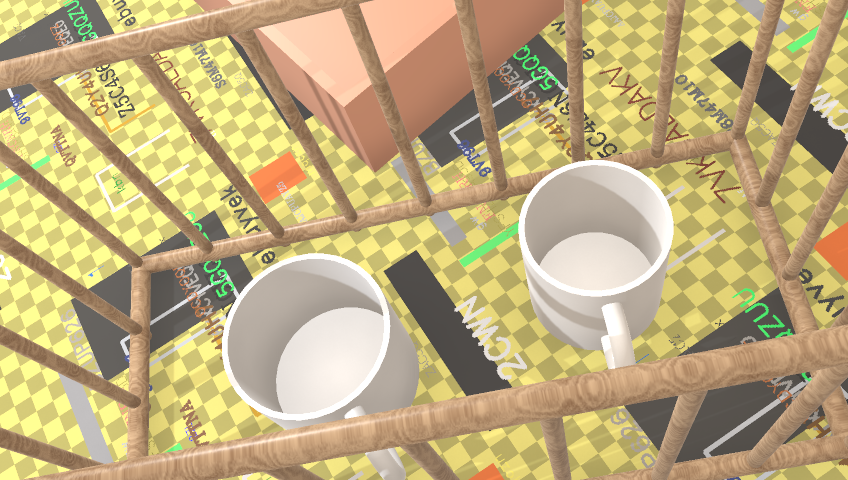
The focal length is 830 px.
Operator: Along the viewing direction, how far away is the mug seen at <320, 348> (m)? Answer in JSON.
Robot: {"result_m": 0.484}
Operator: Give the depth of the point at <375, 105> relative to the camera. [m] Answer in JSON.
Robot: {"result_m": 0.487}
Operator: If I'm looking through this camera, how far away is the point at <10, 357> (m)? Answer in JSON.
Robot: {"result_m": 0.525}
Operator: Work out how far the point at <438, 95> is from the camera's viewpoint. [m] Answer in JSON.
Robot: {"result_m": 0.525}
